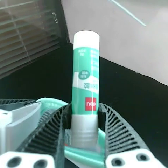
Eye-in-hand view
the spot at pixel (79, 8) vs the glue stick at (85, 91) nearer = the glue stick at (85, 91)
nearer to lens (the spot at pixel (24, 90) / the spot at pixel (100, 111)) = the spot at pixel (100, 111)
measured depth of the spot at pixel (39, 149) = 0.09 m
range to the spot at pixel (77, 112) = 0.13 m
